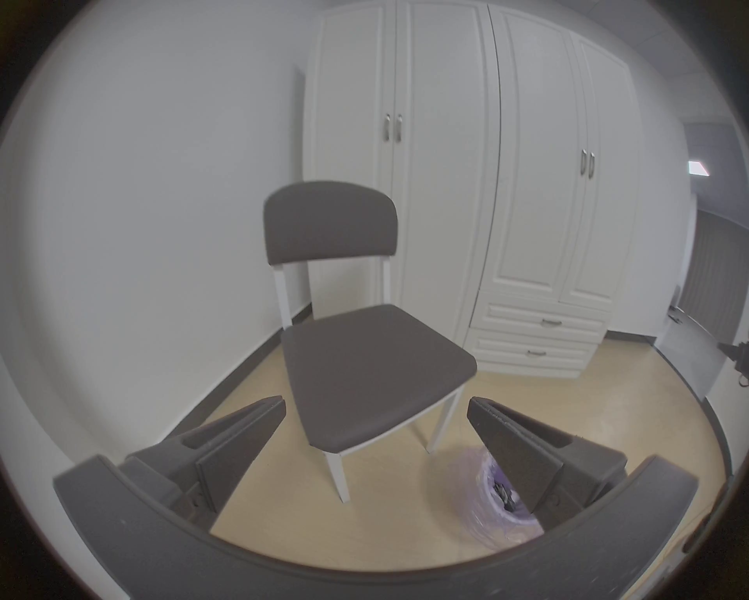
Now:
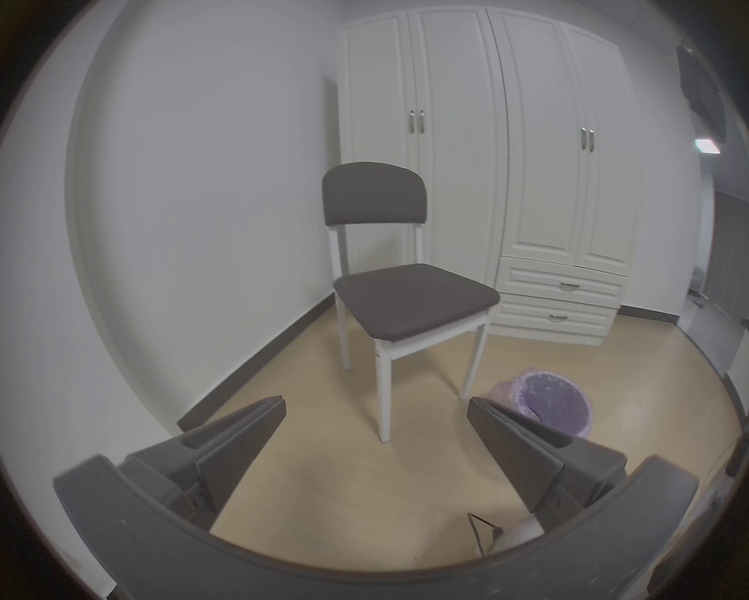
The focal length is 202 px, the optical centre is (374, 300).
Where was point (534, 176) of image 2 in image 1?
[525, 203]
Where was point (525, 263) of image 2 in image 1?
[506, 298]
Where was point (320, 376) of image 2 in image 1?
hidden
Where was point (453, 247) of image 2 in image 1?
[426, 278]
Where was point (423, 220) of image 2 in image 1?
[392, 253]
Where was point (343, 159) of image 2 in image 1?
[304, 170]
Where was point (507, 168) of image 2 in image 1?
[496, 191]
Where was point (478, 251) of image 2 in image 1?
[455, 283]
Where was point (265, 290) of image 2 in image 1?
[214, 323]
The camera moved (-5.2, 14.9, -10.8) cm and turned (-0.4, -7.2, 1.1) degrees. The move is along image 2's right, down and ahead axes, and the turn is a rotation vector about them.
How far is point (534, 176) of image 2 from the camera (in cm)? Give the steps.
In image 1: (525, 203)
Lens distortion: too large to triangulate
Depth ≈ 64.2 cm
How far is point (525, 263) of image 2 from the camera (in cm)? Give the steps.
In image 1: (506, 298)
Lens distortion: too large to triangulate
Depth ≈ 80.8 cm
